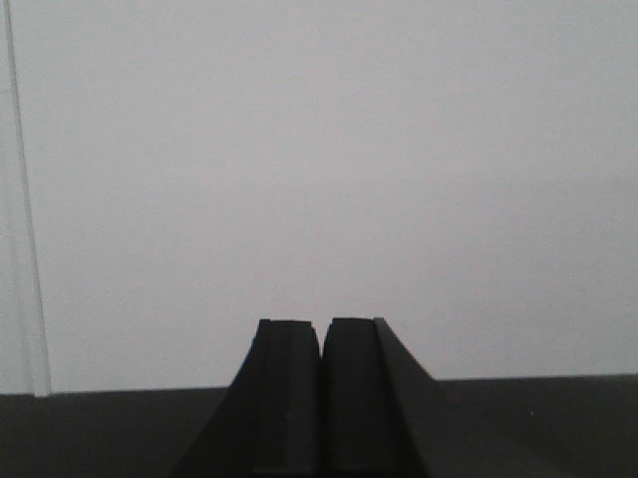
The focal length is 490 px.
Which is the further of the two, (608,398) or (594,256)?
(594,256)

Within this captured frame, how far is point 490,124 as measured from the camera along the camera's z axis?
2.860ft

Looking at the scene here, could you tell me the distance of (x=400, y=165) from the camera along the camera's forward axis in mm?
879

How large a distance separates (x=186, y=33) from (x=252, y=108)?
0.544 ft

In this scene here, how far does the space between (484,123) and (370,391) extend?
0.858 m

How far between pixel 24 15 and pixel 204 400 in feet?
2.395

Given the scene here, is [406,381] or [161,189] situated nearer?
[406,381]

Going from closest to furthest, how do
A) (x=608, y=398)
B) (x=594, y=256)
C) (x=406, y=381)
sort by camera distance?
(x=406, y=381) < (x=608, y=398) < (x=594, y=256)

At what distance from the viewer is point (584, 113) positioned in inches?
34.27

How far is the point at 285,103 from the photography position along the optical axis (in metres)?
0.865

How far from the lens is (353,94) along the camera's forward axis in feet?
2.834

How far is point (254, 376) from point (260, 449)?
0.069 feet

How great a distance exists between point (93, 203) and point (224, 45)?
364mm

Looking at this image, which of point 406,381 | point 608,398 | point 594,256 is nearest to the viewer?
point 406,381

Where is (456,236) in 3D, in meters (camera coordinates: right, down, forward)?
(0.247, 0.024, 0.896)

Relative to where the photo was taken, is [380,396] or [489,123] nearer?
[380,396]

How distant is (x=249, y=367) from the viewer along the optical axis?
9.3 cm

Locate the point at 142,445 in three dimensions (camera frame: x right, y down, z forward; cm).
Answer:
(-27.0, 33.8, 75.3)

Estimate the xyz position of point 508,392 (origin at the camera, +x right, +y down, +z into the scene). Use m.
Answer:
(0.324, 0.291, 0.852)

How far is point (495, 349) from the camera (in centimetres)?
92.7

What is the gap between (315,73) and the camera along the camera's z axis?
33.80 inches

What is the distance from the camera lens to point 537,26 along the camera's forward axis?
2.795 ft

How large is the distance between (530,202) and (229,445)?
909mm
